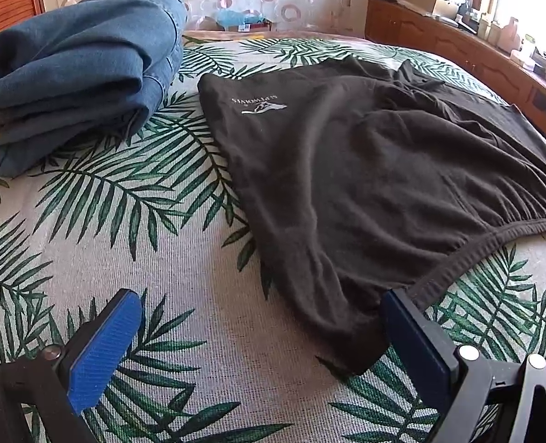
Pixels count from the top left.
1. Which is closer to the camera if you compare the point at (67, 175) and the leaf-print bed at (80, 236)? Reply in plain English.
It looks like the leaf-print bed at (80, 236) is nearer.
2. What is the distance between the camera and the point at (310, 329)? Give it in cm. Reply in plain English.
About 11 centimeters from the camera.
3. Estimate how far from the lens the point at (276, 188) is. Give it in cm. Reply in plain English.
Close to 15 centimeters.
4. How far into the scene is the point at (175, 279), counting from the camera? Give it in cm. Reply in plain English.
It's roughly 12 centimeters from the lens.
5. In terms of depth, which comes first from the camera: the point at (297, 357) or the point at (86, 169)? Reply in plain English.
Closer: the point at (297, 357)
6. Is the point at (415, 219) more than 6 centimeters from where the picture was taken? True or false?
True.
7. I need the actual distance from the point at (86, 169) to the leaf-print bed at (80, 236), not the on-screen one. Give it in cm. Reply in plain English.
It comes to 6 centimeters.
